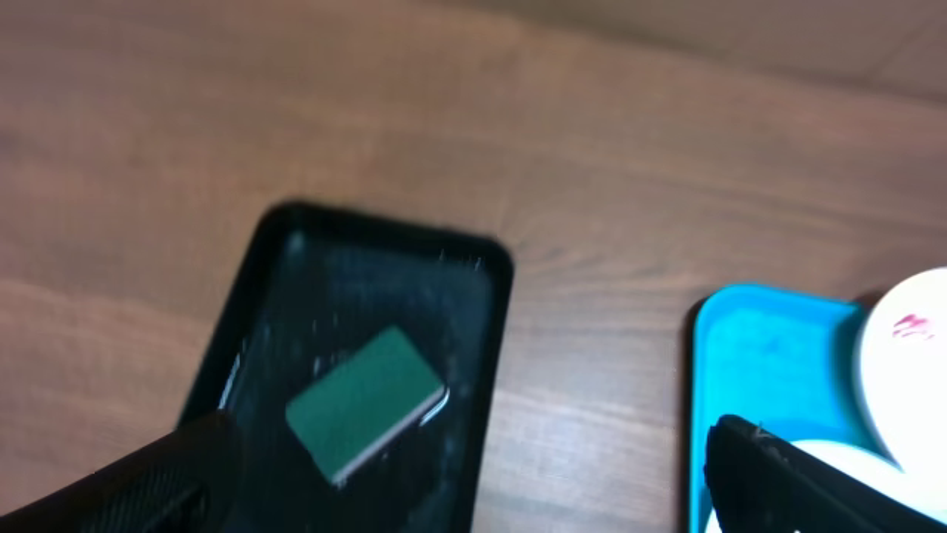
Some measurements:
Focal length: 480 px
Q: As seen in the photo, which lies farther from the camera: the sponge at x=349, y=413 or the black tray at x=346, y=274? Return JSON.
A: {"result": "black tray"}
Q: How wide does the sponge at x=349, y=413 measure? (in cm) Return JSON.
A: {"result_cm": 5.7}
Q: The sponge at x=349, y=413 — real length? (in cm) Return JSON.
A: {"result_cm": 8.8}
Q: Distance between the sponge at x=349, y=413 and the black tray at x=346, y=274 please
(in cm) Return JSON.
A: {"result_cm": 11.0}
